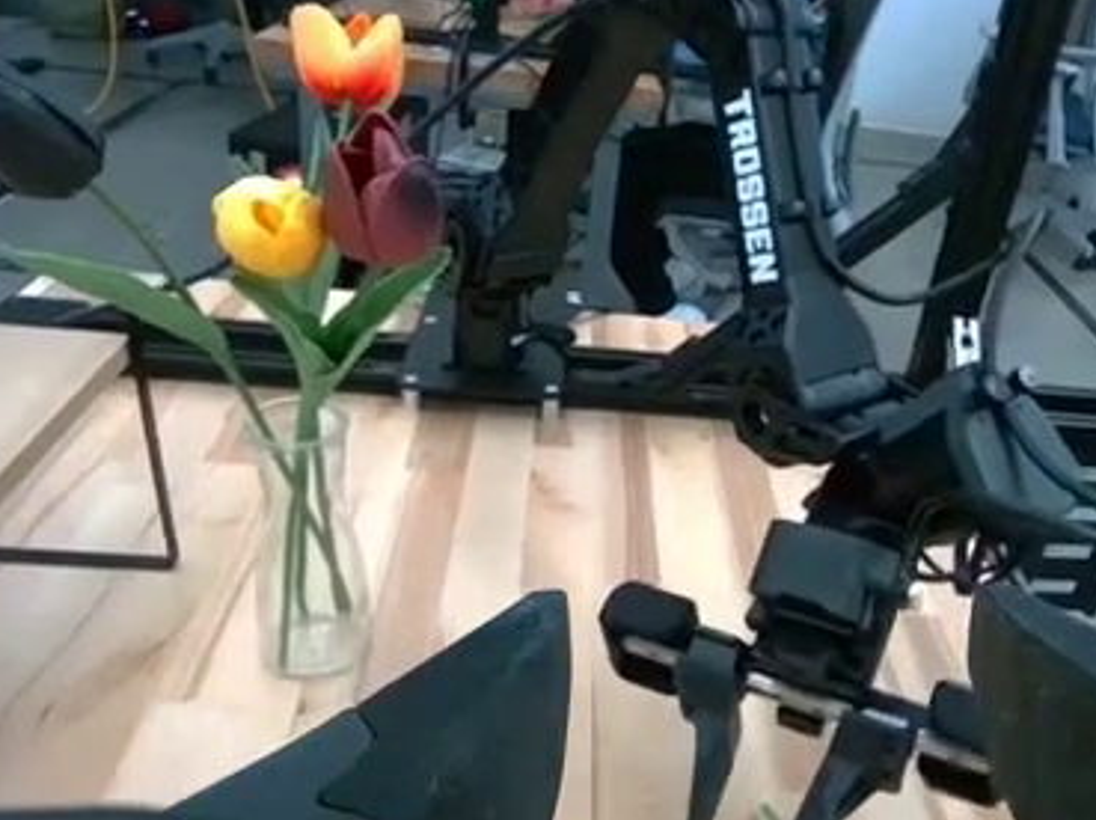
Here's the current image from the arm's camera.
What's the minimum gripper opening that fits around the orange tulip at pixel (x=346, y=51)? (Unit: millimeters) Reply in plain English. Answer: The breadth of the orange tulip at pixel (x=346, y=51) is about 46 mm.
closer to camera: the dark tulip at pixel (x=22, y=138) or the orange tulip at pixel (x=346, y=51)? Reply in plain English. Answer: Of the dark tulip at pixel (x=22, y=138) and the orange tulip at pixel (x=346, y=51), nearest the camera position is the dark tulip.
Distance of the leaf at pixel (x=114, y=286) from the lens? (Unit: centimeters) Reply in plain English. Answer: From the viewpoint of this photo, the leaf at pixel (x=114, y=286) is 34.0 cm away.
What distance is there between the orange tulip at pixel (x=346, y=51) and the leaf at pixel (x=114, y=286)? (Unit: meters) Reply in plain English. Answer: The estimated distance from the leaf at pixel (x=114, y=286) to the orange tulip at pixel (x=346, y=51) is 0.155 m.
